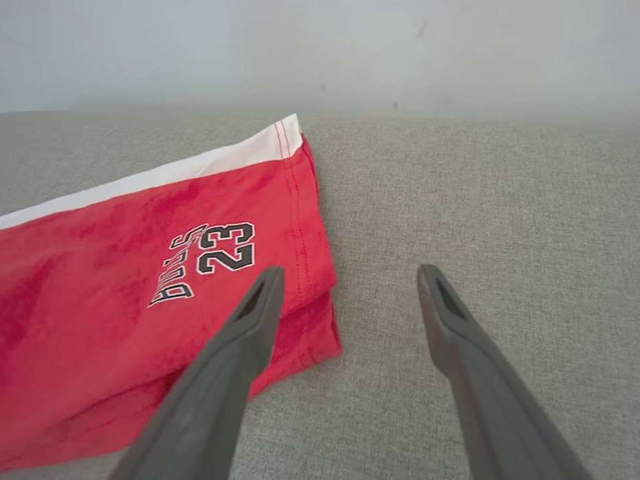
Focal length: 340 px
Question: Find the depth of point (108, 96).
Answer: About 528 millimetres.

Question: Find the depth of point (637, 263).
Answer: About 156 millimetres.

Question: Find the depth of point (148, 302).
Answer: About 188 millimetres.

